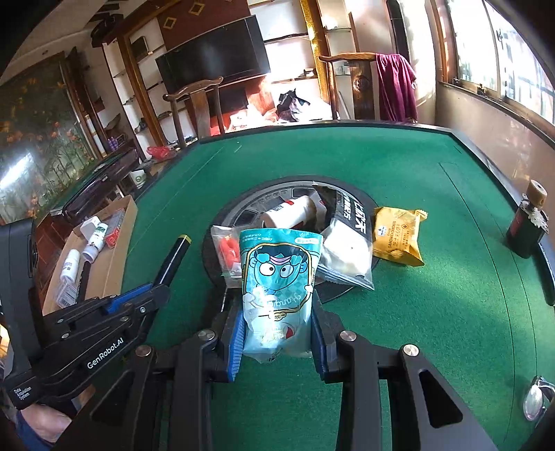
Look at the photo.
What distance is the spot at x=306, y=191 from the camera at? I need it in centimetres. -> Close to 30.6 centimetres.
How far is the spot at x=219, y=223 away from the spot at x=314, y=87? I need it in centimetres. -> About 205.1 centimetres, straight-line.
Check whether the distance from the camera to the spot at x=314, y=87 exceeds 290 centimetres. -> no
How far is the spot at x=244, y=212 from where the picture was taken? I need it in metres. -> I'd say 0.304 metres.
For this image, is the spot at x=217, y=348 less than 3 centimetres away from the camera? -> no
